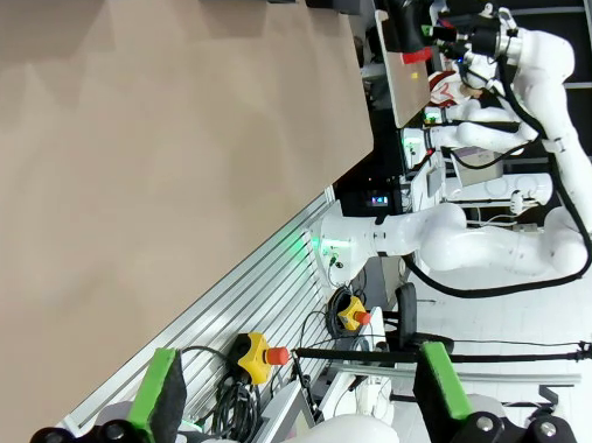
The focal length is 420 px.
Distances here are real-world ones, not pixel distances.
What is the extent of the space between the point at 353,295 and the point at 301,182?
0.537m

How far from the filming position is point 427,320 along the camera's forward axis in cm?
386.1

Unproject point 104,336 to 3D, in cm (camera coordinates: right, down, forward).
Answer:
(-20.3, 12.0, 40.6)

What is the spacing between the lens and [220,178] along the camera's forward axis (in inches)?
23.71

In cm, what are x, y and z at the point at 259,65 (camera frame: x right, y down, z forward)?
(-6.4, -27.4, 70.8)

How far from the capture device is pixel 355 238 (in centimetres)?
113.1

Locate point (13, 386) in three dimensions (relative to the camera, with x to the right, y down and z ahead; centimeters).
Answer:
(-25.8, 14.7, 30.4)

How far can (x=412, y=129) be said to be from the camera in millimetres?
2193

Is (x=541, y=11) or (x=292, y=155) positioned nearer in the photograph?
(x=292, y=155)

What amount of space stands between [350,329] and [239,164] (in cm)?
75.9

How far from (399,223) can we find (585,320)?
331.1cm

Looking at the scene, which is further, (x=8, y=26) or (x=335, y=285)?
(x=335, y=285)

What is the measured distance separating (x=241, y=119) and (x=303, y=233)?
50.1 cm

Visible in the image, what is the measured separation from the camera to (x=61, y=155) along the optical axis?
373 millimetres

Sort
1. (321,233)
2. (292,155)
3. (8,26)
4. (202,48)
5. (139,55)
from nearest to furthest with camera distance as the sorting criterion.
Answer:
(8,26), (139,55), (202,48), (292,155), (321,233)

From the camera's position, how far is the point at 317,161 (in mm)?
889

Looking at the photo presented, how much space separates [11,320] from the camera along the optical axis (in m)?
0.313

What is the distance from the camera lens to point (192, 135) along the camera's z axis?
0.550 meters

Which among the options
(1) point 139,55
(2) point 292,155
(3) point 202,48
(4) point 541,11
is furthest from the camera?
(4) point 541,11

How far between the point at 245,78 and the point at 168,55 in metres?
0.180

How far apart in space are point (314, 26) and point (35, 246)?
809 mm

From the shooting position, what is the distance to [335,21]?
1.048 metres

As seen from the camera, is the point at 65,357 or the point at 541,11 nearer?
the point at 65,357
